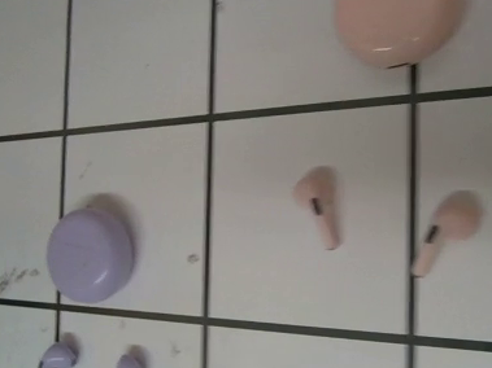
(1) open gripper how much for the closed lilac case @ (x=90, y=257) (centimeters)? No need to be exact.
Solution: 5cm
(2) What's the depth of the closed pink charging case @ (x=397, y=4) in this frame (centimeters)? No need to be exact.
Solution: 20cm
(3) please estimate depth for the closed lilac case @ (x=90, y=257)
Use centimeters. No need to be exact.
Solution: 26cm
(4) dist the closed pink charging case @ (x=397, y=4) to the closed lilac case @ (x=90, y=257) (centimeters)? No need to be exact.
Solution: 19cm
